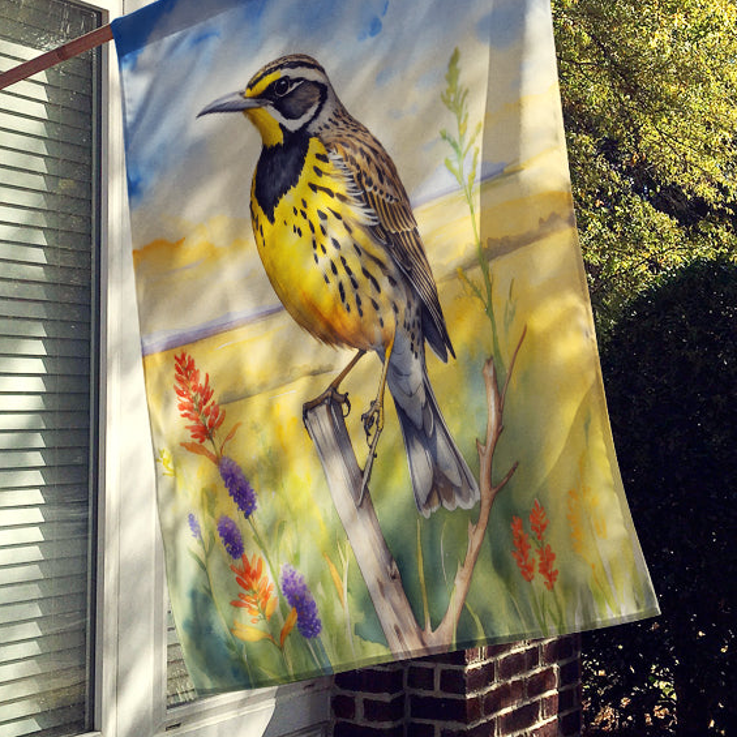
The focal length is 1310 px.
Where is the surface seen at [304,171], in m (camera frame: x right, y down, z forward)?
(-0.12, -0.36, 2.35)

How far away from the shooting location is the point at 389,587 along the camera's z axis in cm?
230

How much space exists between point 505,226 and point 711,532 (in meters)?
4.14

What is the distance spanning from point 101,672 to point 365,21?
2037mm

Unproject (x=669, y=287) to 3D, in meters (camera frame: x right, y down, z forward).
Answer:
(1.44, -0.39, 6.31)

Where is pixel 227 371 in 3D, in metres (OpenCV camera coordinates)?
(-0.26, 0.00, 2.41)

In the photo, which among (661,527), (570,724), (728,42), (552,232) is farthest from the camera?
(728,42)

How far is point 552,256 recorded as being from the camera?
2.16m

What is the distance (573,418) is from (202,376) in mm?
694

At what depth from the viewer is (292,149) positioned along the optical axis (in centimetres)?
234

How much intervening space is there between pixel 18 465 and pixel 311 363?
130cm

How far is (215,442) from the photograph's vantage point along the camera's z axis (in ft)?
7.93

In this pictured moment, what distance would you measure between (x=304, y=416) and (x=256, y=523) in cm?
22

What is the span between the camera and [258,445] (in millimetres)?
2385

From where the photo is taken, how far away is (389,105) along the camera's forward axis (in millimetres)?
2269

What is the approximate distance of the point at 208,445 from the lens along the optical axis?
2.42 metres

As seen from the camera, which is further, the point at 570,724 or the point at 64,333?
the point at 570,724

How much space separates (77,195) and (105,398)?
1.85ft

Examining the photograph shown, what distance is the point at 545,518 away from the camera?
219 cm

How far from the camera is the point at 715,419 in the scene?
19.7 ft

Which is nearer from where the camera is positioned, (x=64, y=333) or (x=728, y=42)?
(x=64, y=333)

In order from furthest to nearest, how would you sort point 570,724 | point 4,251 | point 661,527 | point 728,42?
point 728,42, point 661,527, point 570,724, point 4,251
